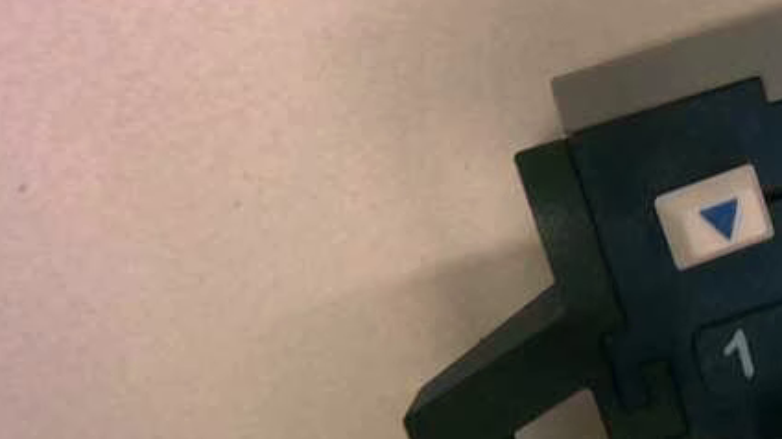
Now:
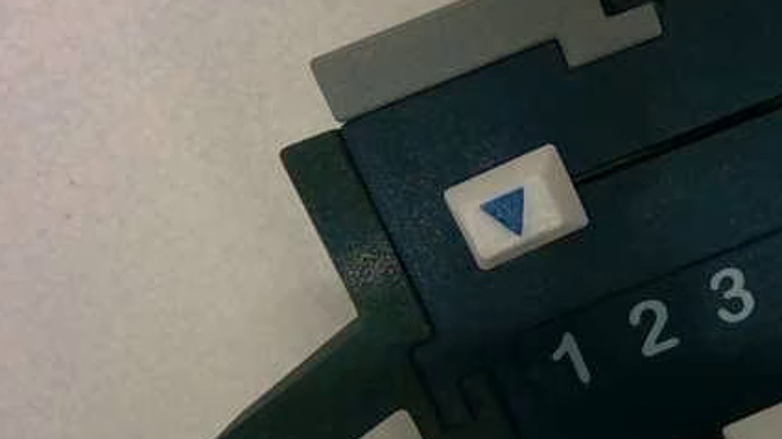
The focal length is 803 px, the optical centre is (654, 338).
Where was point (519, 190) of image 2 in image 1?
[733, 201]
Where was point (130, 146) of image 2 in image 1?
[301, 145]
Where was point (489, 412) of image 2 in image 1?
[663, 396]
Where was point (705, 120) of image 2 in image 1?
out of view
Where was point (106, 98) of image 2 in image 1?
[286, 101]
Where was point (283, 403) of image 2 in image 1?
[486, 375]
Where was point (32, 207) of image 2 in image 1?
[206, 194]
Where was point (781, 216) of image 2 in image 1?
out of view
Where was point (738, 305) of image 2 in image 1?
out of view
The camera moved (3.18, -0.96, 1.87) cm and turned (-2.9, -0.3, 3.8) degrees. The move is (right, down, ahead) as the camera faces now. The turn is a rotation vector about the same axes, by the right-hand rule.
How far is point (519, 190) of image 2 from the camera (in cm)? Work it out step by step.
Match in image 1: (733, 201)
Lens distortion: small
With the camera's turn undone = (733, 201) rotated by (2.9, 0.3, -3.8) degrees = (727, 154)
Shift in x = 727 - 519 = 208 px
Pixels from centre = 727 - 654 = 73 px
Depth = (focal length · move right - pixels from centre · move ahead) / shift = (803 · 3.18 - 73 · 1.87) / 208 = (2553.54 - 136.51) / 208 = 2417.03 / 208 = 11.6 cm
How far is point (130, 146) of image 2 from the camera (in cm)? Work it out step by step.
Match in image 1: (301, 145)
Lens distortion: small
With the camera's turn undone = (301, 145) rotated by (2.9, 0.3, -3.8) degrees = (288, 126)
Shift in x = 288 - 130 = 158 px
Pixels from centre = 288 - 654 = -366 px
Depth = (focal length · move right - pixels from centre · move ahead) / shift = (803 · 3.18 - (-366) · 1.87) / 158 = (2553.54 - (-684.42)) / 158 = 3237.96 / 158 = 20.5 cm
